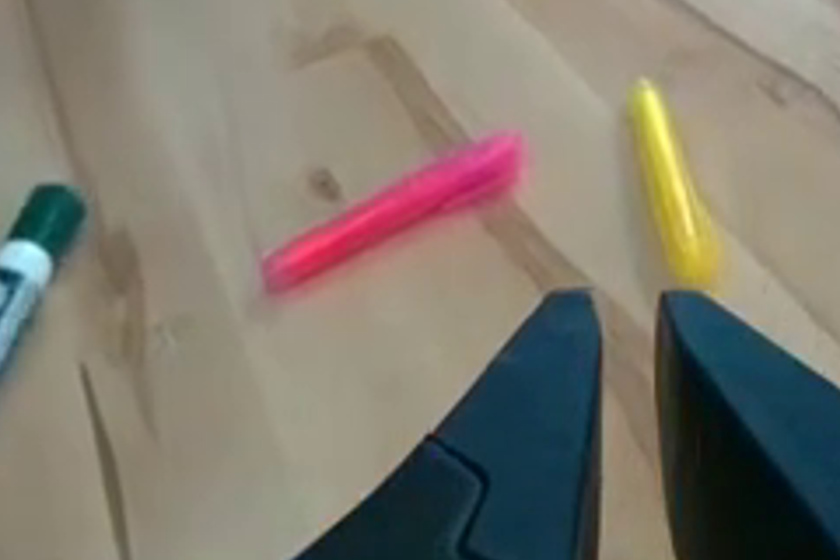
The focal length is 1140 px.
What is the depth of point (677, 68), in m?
0.378
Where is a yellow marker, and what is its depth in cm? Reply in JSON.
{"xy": [677, 215], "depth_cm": 31.2}
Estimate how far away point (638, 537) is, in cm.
24.9
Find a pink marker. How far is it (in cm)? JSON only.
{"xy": [477, 169], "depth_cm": 34.1}
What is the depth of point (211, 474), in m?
0.280
